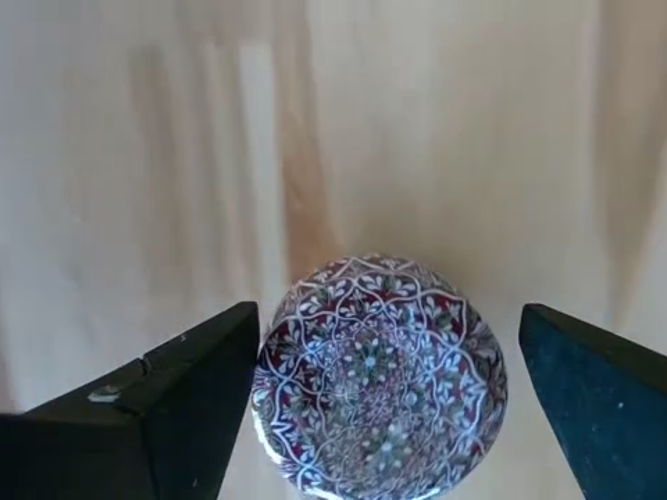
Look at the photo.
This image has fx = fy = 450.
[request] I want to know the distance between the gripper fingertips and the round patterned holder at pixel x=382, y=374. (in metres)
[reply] My estimate: 0.012m.
